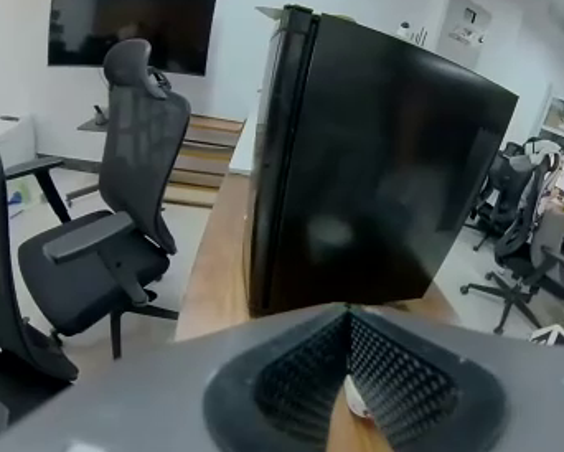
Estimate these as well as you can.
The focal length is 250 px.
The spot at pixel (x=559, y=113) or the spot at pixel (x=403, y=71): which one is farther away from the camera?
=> The spot at pixel (x=559, y=113).
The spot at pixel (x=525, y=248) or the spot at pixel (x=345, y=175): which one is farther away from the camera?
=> The spot at pixel (x=525, y=248).
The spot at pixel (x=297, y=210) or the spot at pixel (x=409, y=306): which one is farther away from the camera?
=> The spot at pixel (x=409, y=306).
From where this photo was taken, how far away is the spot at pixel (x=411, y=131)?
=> Roughly 273mm.
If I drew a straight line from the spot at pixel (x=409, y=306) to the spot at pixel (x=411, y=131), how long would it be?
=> Roughly 410mm.
